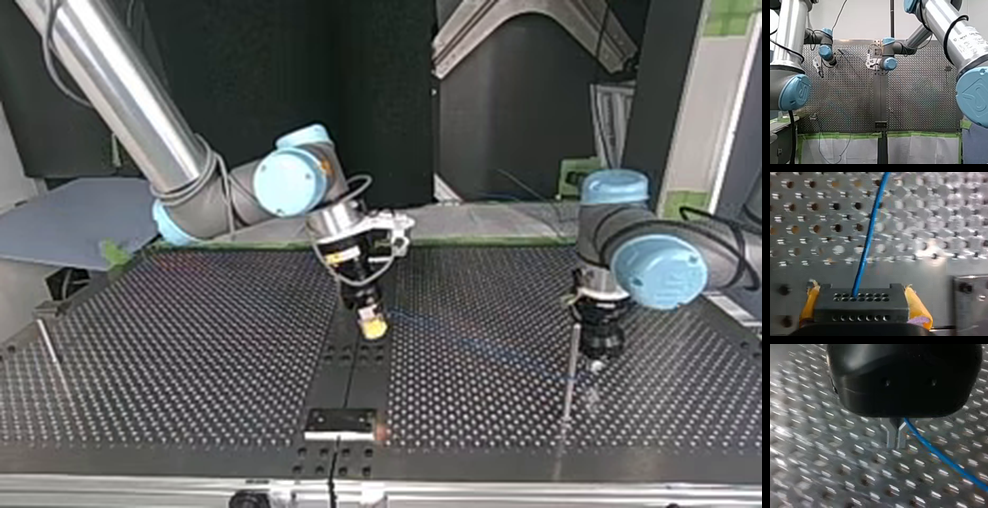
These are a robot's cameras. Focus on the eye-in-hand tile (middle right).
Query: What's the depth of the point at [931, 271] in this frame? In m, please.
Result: Around 0.245m
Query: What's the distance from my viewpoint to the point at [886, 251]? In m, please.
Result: Around 0.237m
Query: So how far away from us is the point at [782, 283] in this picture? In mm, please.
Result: Around 224mm
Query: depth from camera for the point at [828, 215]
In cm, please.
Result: Around 22.7cm
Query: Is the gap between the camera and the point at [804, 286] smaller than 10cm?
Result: No
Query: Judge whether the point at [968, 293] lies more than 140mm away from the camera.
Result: Yes
